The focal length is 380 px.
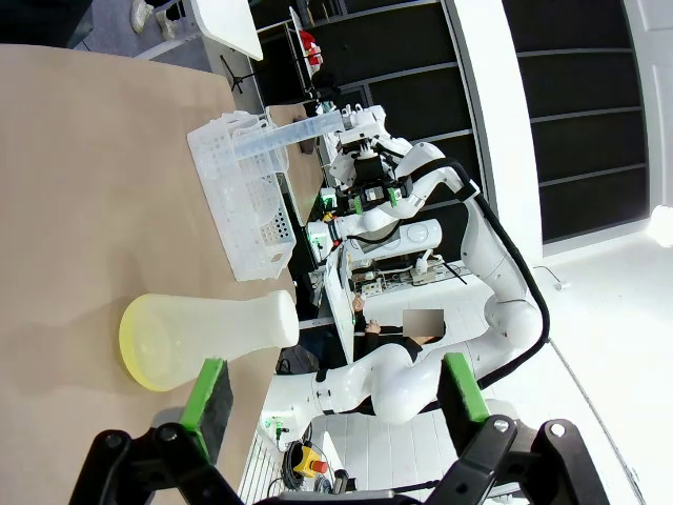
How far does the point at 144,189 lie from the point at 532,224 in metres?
4.849

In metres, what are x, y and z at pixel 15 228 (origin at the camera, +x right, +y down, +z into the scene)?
(-0.249, -0.024, 0.221)

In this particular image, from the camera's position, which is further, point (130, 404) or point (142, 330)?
point (142, 330)

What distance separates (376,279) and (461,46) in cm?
321.9

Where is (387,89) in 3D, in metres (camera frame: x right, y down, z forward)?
(0.592, -1.896, 3.945)

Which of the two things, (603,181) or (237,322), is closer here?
(237,322)

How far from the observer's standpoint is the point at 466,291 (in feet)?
15.192

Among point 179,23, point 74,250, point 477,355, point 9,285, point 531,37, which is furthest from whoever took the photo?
point 531,37

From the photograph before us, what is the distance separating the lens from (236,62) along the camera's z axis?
11.933ft

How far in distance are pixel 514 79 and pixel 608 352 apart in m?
3.072

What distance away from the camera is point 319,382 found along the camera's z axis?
89.0cm

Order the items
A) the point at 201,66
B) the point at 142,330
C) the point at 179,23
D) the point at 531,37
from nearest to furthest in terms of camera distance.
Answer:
the point at 142,330, the point at 179,23, the point at 201,66, the point at 531,37

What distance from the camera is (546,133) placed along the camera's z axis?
3.937 metres

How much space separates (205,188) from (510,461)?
23.46 inches

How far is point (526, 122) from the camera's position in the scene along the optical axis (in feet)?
12.595

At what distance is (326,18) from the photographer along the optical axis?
3657 mm

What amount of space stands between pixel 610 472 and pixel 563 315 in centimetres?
202.0

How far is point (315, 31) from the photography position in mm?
3667

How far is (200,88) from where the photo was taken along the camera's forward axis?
65.3 centimetres

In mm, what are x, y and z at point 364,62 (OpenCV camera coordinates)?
(329, -2177, 3818)

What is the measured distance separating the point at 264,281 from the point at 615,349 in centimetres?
366.2

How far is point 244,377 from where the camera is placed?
1.919ft

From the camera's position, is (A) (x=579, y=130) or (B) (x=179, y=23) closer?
(B) (x=179, y=23)
